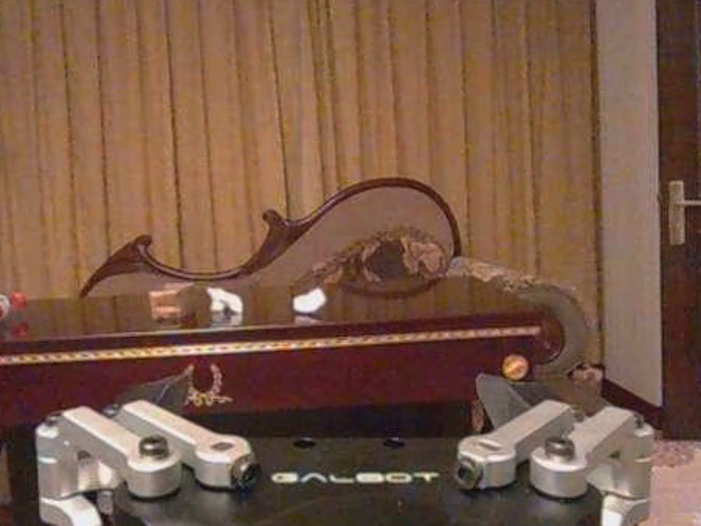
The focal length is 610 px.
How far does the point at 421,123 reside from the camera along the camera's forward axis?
3183 mm

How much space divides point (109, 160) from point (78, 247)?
48.3 cm

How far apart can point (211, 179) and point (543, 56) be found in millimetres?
1846

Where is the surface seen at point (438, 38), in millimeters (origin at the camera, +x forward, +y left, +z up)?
(3148, -450, 1168)

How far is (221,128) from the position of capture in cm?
306.8

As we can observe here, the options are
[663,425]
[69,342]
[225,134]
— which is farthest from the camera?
[225,134]

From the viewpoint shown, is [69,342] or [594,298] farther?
[594,298]

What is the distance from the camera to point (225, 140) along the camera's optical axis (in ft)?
10.099

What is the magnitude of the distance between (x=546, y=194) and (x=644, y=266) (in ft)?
2.662

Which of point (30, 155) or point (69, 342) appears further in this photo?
point (30, 155)

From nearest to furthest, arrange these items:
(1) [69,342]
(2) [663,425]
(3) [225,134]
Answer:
(1) [69,342] < (2) [663,425] < (3) [225,134]

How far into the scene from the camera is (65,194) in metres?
3.022

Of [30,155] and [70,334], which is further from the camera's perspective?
[30,155]

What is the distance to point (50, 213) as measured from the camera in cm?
302.4

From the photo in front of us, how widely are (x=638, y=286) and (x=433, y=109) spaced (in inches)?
51.33

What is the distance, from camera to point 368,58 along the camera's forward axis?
3119mm

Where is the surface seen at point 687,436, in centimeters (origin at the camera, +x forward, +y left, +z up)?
(240.4, -127.3, -65.8)

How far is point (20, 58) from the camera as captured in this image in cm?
292.5

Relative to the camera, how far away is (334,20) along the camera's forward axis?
3.081 meters

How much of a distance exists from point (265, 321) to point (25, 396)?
1.420 ft

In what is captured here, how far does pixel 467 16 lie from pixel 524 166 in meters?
0.839

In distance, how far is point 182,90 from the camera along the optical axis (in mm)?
3026

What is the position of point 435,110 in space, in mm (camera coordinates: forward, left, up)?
(3183, -436, 795)
